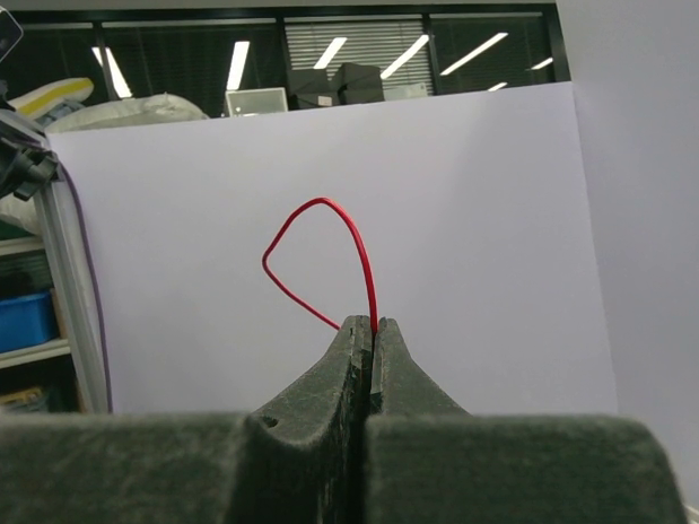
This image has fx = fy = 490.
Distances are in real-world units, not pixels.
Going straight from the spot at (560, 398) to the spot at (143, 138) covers 993 mm.
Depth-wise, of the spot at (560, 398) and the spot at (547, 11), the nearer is the spot at (560, 398).
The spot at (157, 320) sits 865 mm from the camera.
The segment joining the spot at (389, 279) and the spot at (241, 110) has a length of 1613 mm.
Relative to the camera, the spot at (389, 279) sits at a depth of 960 mm.
